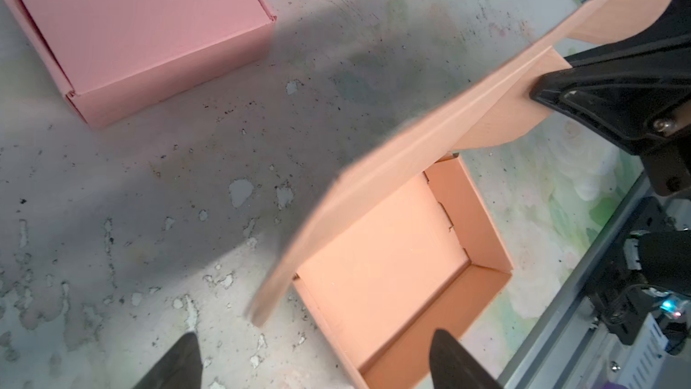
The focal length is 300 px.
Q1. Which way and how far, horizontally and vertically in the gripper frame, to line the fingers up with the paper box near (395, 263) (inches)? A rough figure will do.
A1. right by 3 inches, then down by 4 inches

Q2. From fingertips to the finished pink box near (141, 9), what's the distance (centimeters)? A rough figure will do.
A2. 22 centimeters

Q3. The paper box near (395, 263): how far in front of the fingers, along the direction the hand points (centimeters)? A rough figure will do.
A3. 14 centimeters

